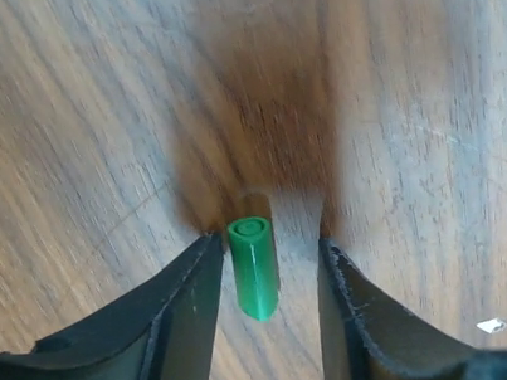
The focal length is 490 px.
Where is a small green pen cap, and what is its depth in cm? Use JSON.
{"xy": [252, 266], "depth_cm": 14.2}
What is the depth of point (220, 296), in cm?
15.7
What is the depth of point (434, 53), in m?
0.124
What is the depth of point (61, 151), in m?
0.138
